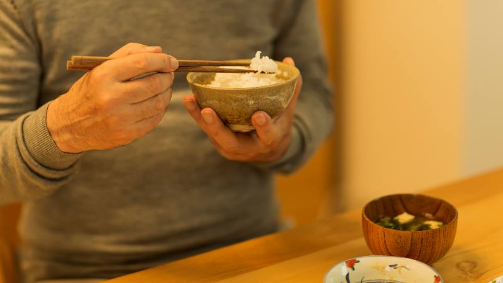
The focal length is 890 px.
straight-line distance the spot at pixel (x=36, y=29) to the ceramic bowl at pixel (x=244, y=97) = 32.0 cm
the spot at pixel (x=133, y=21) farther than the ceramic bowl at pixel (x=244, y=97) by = 18.2 cm
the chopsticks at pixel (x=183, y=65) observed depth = 95.8 cm
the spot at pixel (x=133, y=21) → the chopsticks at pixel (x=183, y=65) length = 22.1 cm
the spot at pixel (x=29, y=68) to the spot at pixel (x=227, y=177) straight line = 30.2 cm
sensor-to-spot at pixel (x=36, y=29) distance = 112.5 cm
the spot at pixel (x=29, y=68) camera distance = 111.9 cm
